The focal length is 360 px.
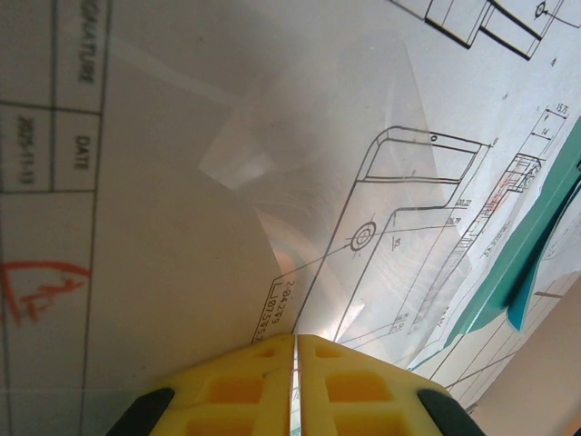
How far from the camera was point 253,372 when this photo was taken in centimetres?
7.0

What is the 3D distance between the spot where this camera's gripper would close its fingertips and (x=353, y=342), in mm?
33

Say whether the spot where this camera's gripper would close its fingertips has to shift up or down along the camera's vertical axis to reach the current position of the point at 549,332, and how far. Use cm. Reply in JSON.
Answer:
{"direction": "down", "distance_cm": 14.0}

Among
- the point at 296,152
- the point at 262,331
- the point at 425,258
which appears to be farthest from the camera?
the point at 425,258

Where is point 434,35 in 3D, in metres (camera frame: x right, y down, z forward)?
(0.027, -0.034, 0.065)

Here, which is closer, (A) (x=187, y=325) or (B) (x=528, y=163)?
(A) (x=187, y=325)

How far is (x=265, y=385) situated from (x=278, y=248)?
2.6 cm

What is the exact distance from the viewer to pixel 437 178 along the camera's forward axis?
0.095m

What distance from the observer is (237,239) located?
0.063 m

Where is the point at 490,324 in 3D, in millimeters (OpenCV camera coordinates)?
(154, 80, 272)

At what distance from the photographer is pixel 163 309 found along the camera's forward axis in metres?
0.061

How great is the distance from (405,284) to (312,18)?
9.2 cm

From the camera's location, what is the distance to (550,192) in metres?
0.162

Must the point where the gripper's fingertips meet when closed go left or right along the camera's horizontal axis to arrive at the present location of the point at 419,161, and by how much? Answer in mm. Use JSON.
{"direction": "right", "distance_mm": 30}

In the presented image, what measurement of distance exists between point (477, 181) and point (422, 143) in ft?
0.128

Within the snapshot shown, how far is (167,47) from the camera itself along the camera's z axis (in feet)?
0.135

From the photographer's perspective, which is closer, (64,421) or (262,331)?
(64,421)

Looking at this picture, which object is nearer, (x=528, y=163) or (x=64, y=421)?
(x=64, y=421)

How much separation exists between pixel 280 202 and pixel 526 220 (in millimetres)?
144

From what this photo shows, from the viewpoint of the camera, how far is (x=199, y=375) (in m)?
0.068

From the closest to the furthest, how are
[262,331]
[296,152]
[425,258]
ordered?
1. [296,152]
2. [262,331]
3. [425,258]

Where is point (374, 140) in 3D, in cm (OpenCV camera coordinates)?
(1.7, -1.6, 7.1)

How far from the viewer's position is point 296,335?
9.4 cm

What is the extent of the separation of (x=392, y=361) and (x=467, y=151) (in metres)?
0.096

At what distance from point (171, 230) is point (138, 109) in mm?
19

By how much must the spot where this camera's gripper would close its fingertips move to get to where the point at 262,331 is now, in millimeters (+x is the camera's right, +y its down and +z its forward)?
(-7, -8, -10)

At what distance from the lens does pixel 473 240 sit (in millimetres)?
134
